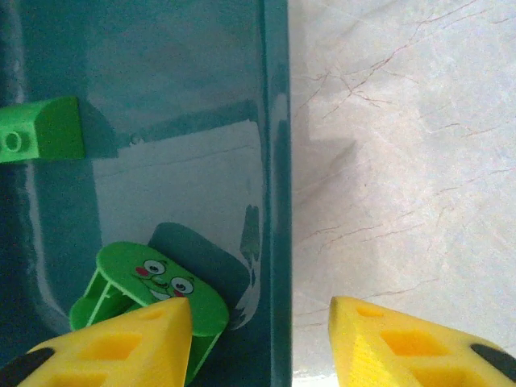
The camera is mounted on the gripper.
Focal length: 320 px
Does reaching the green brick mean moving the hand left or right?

Left.

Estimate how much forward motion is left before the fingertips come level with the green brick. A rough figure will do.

Approximately 72 mm.

